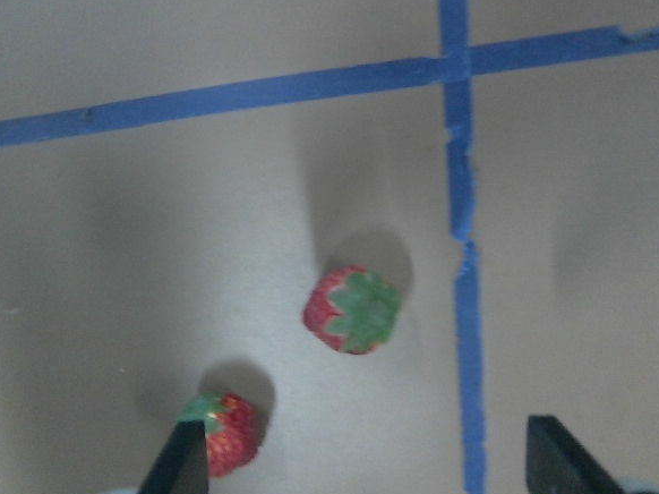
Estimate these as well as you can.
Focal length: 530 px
[INFO] lens-to-point at [137, 431] distance: 23.1 cm
[INFO] nearer of the point at [101, 160] and the point at [626, 331]: the point at [101, 160]
[INFO] the point at [77, 146] depth: 19.4 cm
[INFO] camera-to-point at [598, 165] distance: 20.6 cm
[INFO] the point at [626, 331] distance from the point at [598, 165]: 7.5 cm
[INFO] the point at [135, 258] to the point at [653, 170] dist: 20.8 cm
[INFO] point-to-point distance the point at [137, 431]–the point at [101, 160]: 11.9 cm
[INFO] measured depth of the point at [135, 258]: 20.8 cm
